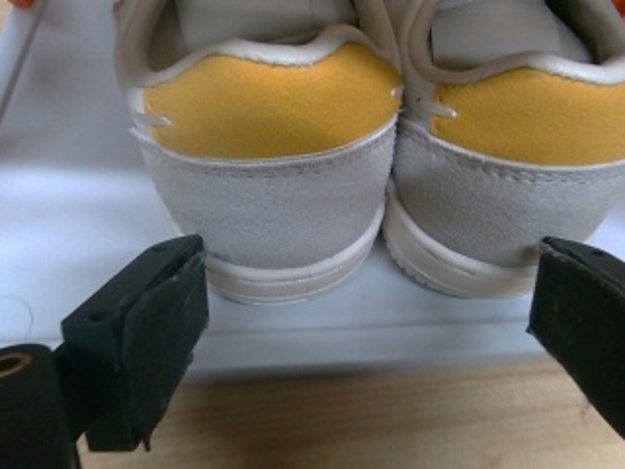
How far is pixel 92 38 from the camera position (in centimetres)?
16.6

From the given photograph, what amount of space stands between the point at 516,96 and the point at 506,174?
14 millimetres

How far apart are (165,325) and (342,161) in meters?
0.041

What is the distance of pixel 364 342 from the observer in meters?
0.115

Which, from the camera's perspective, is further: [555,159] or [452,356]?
[452,356]

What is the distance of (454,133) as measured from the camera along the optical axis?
0.073 meters

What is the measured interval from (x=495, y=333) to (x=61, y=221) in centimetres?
13.0

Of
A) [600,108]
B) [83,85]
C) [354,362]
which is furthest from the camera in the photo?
[83,85]

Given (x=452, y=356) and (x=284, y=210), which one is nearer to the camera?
(x=284, y=210)

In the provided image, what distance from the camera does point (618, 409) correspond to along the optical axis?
0.069 m

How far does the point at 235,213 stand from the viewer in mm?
79

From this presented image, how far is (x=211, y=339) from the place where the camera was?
4.43 inches

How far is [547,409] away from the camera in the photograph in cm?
11.9

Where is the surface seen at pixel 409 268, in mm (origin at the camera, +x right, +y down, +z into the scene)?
(25, 9, 107)

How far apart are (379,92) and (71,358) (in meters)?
0.062

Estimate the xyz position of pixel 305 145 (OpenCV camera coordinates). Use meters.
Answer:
(-0.001, -0.014, 0.067)

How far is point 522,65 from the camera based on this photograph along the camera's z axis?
6.4cm

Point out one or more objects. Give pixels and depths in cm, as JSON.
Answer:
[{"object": "shoes", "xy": [377, 186], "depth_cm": 8.4}]
